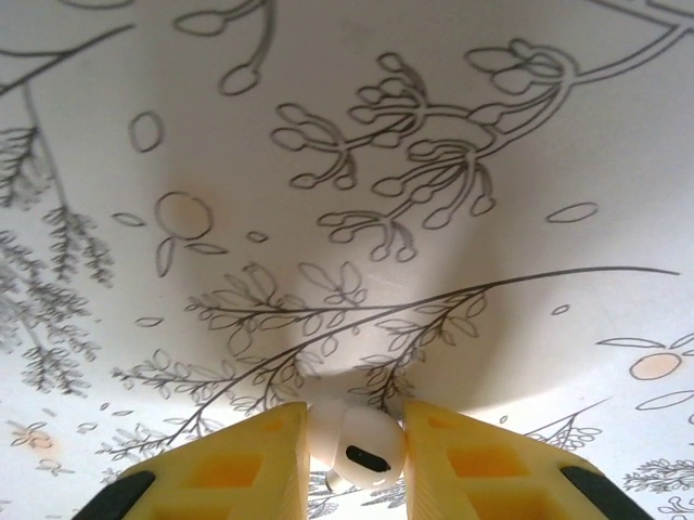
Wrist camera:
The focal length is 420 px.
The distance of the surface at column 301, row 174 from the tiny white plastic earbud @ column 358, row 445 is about 0.053 m.
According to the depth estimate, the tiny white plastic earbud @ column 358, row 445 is 0.081 m from the camera.
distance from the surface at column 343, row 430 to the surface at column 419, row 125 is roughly 0.060 m
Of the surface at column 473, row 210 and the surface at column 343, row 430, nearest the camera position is the surface at column 473, row 210.
